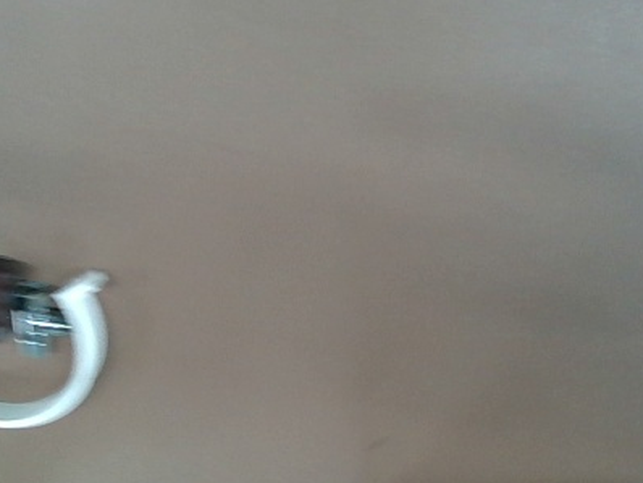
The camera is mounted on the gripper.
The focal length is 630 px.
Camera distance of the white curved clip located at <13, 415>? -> Estimated at 48.4 cm.
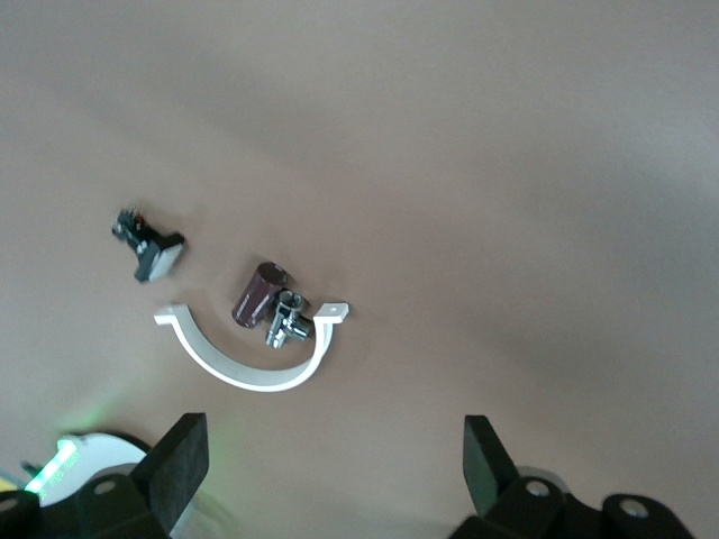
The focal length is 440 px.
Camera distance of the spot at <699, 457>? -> Estimated at 39.2 cm.
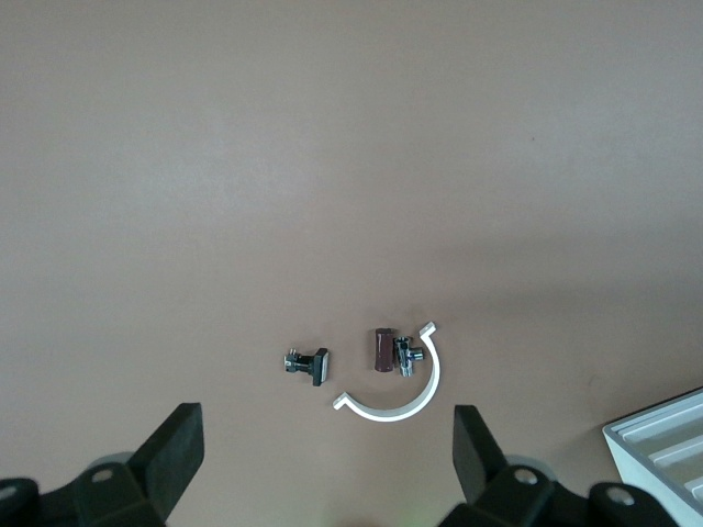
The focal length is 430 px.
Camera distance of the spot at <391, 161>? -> Estimated at 61.6 cm.
